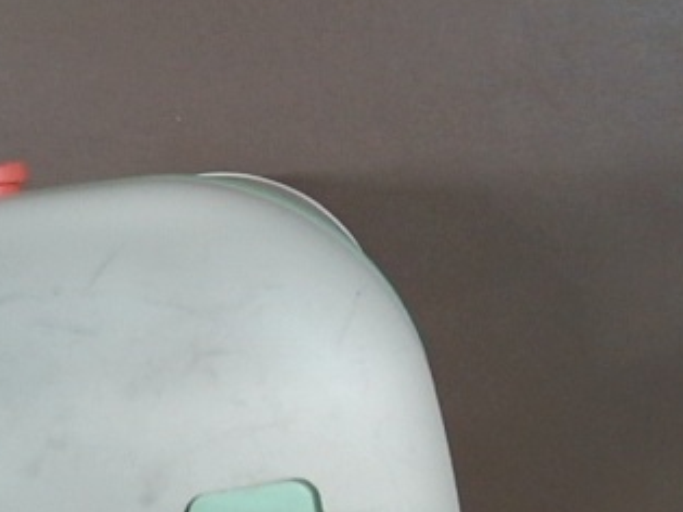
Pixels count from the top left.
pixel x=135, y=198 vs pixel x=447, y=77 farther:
Pixel x=447, y=77
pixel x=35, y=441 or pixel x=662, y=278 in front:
Pixel x=35, y=441
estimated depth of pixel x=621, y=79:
32.4 cm
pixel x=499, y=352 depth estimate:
33.7 cm
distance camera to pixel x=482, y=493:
34.5 cm
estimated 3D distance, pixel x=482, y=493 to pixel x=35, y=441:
23.9 cm
